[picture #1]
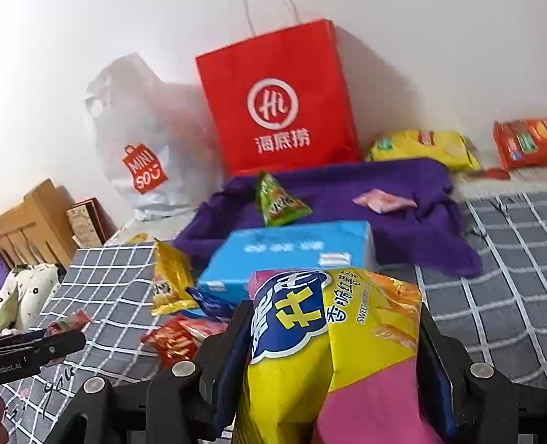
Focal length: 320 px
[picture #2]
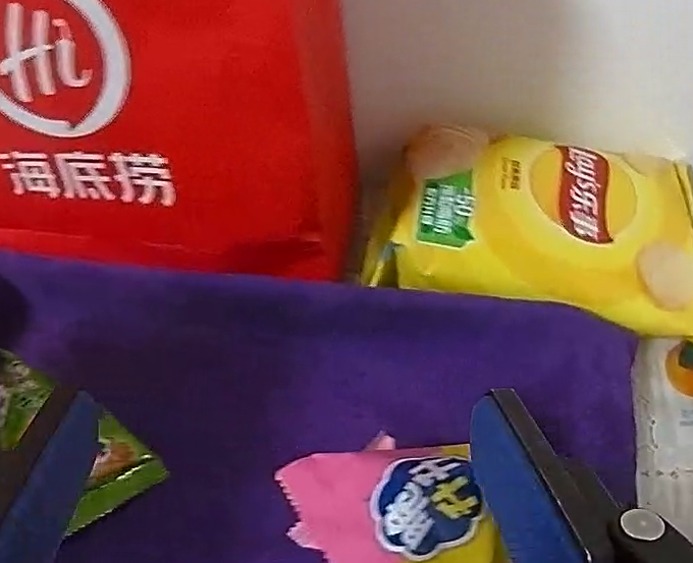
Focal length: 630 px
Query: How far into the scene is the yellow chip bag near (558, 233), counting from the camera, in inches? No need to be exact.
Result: 12 inches.
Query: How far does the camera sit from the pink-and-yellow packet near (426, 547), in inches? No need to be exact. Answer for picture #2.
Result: 7 inches.
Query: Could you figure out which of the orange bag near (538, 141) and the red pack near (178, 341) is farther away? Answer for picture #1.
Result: The orange bag.
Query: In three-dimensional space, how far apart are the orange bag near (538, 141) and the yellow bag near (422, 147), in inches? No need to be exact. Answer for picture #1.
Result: 9 inches.
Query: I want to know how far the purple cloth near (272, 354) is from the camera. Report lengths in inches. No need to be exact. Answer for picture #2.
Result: 12 inches.
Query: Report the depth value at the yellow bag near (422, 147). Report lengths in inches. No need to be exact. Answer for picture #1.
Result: 18 inches.
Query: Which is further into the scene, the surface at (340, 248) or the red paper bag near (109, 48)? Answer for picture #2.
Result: The surface at (340, 248).
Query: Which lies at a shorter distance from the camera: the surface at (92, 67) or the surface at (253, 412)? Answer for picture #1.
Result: The surface at (253, 412).
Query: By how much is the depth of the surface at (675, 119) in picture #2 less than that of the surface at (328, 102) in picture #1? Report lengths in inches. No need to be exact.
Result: 5 inches.
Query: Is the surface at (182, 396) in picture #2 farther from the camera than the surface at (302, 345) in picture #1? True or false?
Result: True.
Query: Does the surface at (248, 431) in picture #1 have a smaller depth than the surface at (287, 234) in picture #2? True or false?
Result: True.
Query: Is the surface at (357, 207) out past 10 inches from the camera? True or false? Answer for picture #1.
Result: True.
